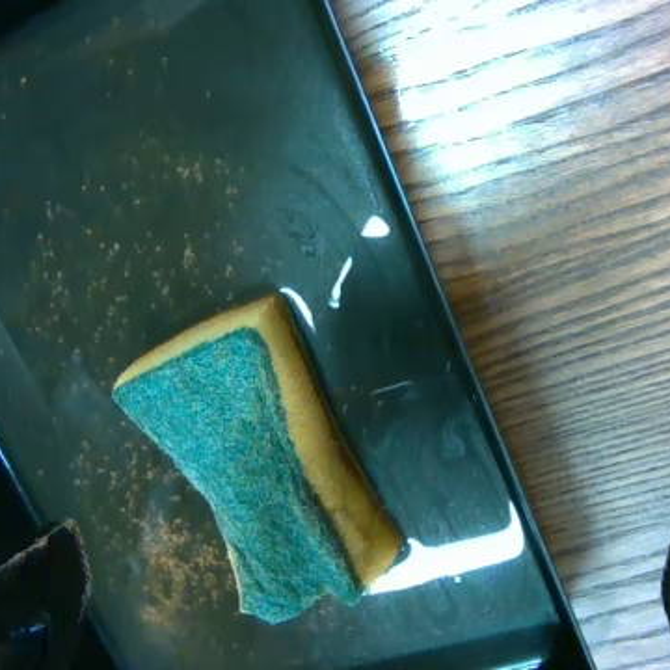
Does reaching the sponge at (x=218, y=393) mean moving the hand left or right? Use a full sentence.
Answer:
For alignment with the sponge at (x=218, y=393), the direction of travel is left.
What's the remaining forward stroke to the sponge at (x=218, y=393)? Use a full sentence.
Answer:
Ignoring sideways offset, the sponge at (x=218, y=393) is ahead of the fingertips along the gripper's pointing direction by 76 millimeters.
